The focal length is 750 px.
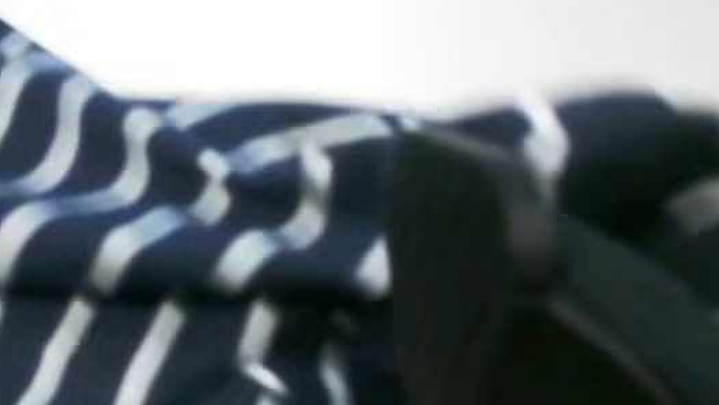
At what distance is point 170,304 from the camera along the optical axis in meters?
0.197

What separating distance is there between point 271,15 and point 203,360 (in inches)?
4.79

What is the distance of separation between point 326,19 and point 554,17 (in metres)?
0.068

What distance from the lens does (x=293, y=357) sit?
192 millimetres

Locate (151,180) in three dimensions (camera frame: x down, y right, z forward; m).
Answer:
(-0.007, -0.062, 0.216)

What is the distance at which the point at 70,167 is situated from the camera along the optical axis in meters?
0.223

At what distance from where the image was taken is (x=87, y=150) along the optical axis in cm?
22.4

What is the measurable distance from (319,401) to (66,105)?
125mm

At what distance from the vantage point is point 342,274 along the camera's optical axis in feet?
0.599

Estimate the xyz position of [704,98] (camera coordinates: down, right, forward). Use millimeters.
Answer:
(-27, 89, 229)

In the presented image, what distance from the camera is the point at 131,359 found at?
0.192m

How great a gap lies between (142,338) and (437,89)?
115 mm

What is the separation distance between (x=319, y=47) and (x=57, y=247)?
10.6 cm

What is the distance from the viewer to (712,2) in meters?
0.243

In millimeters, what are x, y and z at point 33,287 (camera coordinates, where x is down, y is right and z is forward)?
(24, -92, 197)

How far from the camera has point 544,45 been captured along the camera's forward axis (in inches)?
9.46

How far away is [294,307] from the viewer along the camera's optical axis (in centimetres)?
19.1
